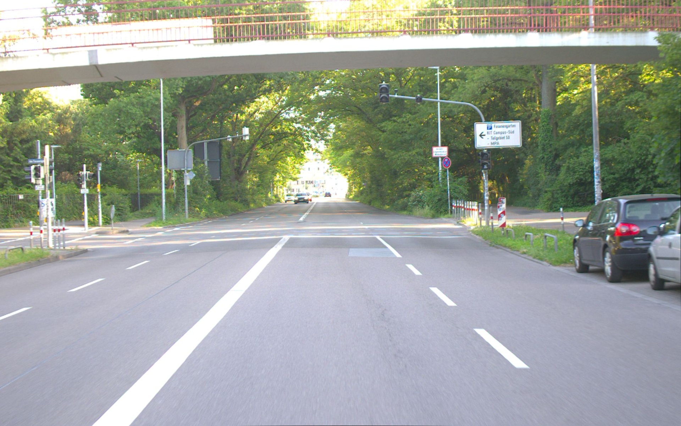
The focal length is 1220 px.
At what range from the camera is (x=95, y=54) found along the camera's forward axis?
33828mm

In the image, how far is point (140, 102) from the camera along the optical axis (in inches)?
2909

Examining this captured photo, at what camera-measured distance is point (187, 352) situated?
453 inches

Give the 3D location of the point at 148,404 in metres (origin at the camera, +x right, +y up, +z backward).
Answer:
(-1.37, -1.40, -8.77)

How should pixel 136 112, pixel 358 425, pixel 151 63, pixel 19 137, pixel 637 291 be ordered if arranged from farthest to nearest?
pixel 136 112
pixel 19 137
pixel 151 63
pixel 637 291
pixel 358 425

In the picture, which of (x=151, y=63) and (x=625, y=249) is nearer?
(x=625, y=249)

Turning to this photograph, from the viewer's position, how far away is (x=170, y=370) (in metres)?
10.4

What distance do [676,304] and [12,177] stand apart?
6230 centimetres

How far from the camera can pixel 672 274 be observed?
18915 millimetres

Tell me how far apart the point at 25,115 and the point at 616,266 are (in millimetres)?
61169

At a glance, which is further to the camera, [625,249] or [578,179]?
[578,179]

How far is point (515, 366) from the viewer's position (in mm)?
10779

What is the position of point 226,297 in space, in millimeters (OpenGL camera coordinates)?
(-1612, -1266, -17517)

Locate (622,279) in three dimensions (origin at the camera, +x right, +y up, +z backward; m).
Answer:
(4.90, -1.21, -20.98)

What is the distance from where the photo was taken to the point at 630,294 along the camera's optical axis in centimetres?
1866

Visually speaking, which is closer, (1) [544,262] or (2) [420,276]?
(2) [420,276]

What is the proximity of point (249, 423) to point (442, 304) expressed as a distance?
350 inches

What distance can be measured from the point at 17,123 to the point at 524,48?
1739 inches

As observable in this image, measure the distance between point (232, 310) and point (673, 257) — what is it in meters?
7.08

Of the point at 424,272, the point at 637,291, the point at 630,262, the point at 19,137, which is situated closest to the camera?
the point at 637,291

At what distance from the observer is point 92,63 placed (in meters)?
33.9

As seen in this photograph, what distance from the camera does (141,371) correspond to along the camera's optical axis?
1037cm

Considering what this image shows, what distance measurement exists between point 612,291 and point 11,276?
45.4 feet
